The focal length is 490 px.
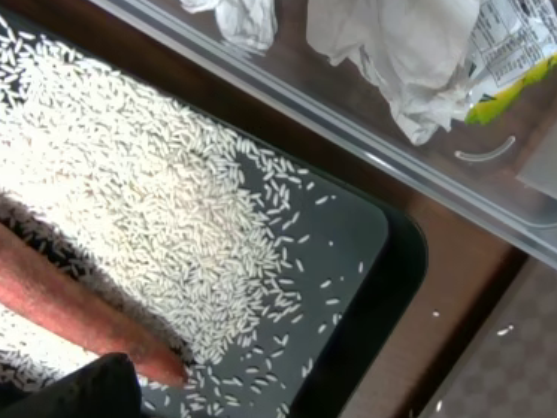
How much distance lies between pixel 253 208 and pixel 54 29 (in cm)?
11.4

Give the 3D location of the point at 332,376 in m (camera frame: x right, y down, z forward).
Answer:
(0.028, 0.088, 0.252)

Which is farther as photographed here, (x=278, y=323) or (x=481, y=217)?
(x=278, y=323)

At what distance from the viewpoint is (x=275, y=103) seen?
8.51 inches

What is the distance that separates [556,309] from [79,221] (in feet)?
0.808

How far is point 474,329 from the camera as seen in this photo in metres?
0.252

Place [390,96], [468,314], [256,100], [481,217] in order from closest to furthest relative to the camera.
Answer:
[481,217]
[390,96]
[256,100]
[468,314]

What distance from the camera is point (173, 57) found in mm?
225

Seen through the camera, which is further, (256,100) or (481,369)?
(481,369)

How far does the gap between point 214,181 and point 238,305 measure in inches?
2.51

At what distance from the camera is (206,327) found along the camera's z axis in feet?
0.831

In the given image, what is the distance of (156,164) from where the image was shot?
0.764 feet

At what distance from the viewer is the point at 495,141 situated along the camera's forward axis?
0.223 meters

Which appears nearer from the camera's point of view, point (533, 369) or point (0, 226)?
point (0, 226)

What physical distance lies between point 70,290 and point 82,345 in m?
0.026

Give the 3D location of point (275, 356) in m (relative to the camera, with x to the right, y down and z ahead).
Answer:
(-0.001, 0.077, 0.257)

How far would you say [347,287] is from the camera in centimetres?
24.6

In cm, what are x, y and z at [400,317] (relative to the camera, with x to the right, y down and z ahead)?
(5.9, 5.2, 22.9)

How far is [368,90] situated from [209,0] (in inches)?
2.99

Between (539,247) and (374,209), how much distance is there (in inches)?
4.04

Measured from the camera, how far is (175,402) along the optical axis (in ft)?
0.872

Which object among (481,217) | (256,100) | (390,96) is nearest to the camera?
(481,217)

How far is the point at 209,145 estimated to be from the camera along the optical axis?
0.754 feet
